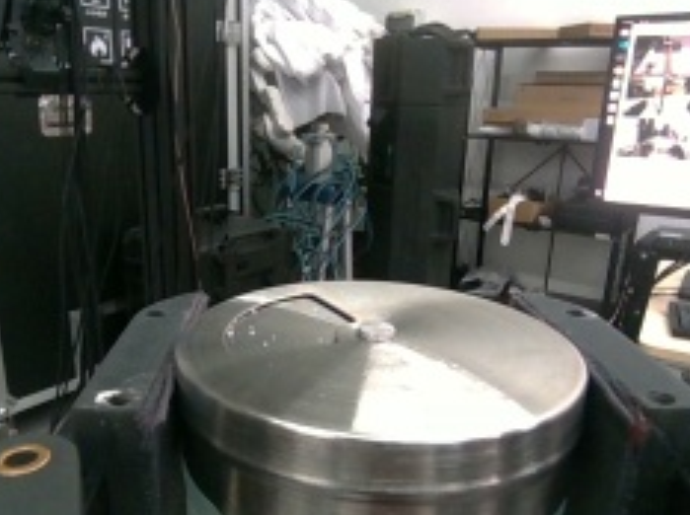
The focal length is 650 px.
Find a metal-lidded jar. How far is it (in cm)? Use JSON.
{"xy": [380, 398], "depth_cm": 7.2}
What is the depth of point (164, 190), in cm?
120.5
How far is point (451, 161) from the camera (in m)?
2.233
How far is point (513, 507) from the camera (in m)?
0.070
